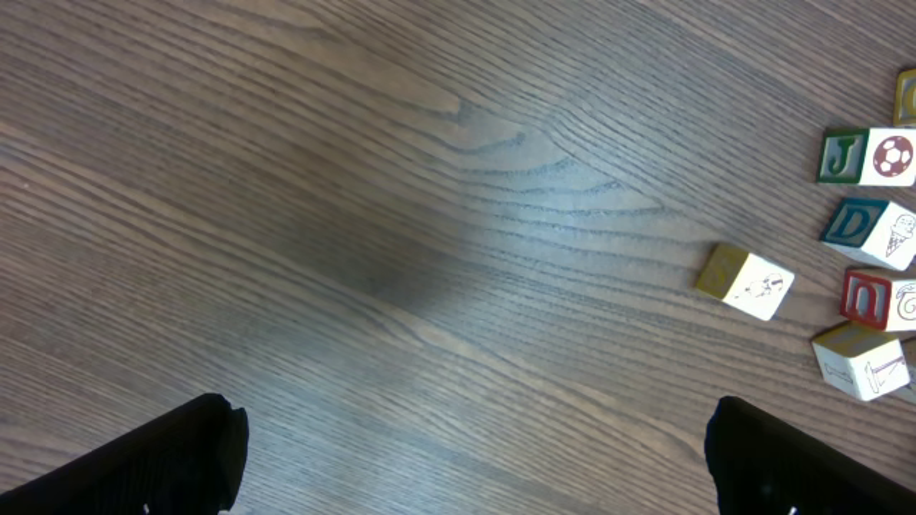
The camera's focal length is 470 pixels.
1. Looking at the picture, what's the actual width of the animal cube at (742, 279)?
1.1 inches, roughly.
2. I'd like the distance from the camera to the lettered cube at (879, 291).
The camera is 10.4 inches from the lettered cube at (879, 291).
3. Camera-to-animal cube at (742, 279) range?
Somewhere near 9.9 inches.
